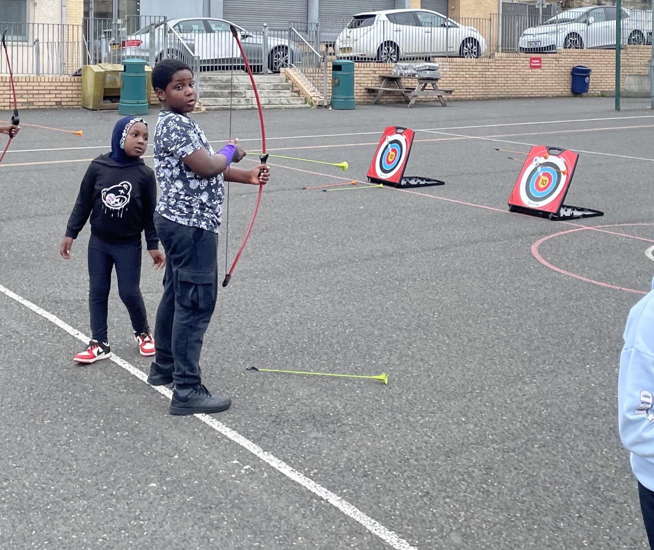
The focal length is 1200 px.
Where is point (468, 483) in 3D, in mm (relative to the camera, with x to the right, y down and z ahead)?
(643, 947, 5465)

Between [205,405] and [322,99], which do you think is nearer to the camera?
[205,405]

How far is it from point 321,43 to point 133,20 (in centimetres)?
568

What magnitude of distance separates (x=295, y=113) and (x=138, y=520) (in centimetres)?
2342

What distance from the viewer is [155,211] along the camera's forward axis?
6.78 m

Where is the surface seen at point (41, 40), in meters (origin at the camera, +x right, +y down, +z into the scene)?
(-7.32, -6.01, 30.83)

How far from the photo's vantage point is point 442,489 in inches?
212

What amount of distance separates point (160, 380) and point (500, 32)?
1296 inches

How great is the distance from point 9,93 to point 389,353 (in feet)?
70.3

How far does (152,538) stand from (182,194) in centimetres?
198

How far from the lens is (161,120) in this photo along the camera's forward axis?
6.18 m

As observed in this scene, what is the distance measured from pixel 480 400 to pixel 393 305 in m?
2.29

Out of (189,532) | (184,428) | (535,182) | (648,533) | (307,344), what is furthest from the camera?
(535,182)

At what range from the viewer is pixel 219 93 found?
28613mm

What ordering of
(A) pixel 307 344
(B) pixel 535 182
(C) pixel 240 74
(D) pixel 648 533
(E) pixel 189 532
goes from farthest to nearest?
(C) pixel 240 74, (B) pixel 535 182, (A) pixel 307 344, (E) pixel 189 532, (D) pixel 648 533

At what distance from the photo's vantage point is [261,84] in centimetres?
2989

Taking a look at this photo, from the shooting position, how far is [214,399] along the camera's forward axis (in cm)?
645

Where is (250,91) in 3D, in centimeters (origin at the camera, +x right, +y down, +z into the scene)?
(-187, -448, 2926)

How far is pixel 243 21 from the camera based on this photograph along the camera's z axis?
3738 cm

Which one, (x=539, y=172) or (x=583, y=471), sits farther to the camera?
(x=539, y=172)

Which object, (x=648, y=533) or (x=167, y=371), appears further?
(x=167, y=371)

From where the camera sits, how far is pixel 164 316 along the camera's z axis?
21.9 ft

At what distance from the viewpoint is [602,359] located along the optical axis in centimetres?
750
